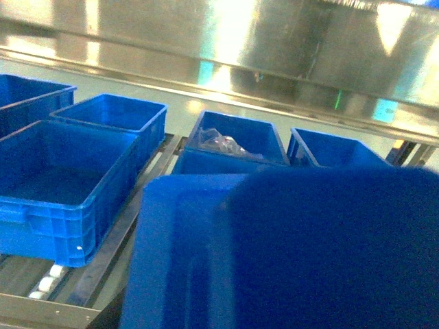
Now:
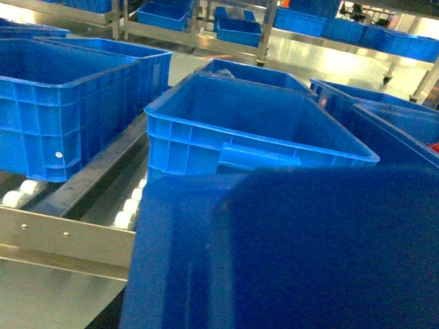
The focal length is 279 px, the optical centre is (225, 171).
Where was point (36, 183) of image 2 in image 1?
[61, 267]
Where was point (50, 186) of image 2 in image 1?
[72, 269]
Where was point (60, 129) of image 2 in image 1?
[80, 232]
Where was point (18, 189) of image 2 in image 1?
[48, 273]
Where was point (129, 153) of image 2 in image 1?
[132, 228]
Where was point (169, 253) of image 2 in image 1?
on the gripper
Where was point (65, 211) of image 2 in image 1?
[87, 300]
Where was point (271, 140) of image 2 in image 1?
hidden
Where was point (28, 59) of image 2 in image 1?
[46, 136]
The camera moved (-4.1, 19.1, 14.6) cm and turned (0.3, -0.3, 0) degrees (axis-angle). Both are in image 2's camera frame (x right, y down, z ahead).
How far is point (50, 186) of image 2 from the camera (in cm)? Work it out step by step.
Match in image 1: (72, 269)
Lens distortion: small
With the camera's turn undone = (72, 269) rotated by (-0.3, 0.3, 0) degrees = (74, 270)
Shift in y = 270 - 186 = 84 px
Pixels from centre = 270 - 171 = 99 px
Depth = (focal length · move down - pixels from centre · move ahead) / shift = (279 · 19.1 - 99 · 14.6) / 84 = (5328.9 - 1445.4) / 84 = 3883.5 / 84 = 46.2 cm
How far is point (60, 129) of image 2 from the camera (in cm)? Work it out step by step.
Match in image 1: (80, 232)
Lens distortion: small
With the camera's turn undone = (80, 232) rotated by (-0.3, 0.3, 0) degrees = (82, 233)
Shift in y = 233 - 129 = 104 px
Pixels from centre = 233 - 171 = 62 px
Depth = (focal length · move down - pixels from centre · move ahead) / shift = (279 · 19.1 - 62 · 14.6) / 104 = (5328.9 - 905.2) / 104 = 4423.7 / 104 = 42.5 cm
